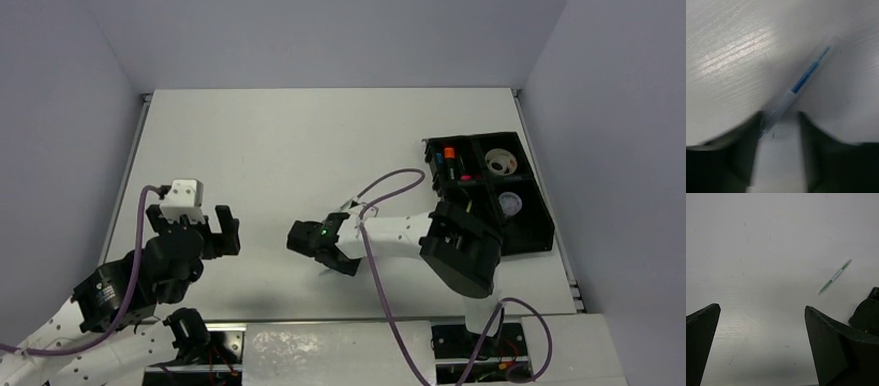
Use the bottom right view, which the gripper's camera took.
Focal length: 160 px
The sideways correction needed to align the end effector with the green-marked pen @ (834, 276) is 7 inches right.
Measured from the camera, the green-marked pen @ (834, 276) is 17 inches away.
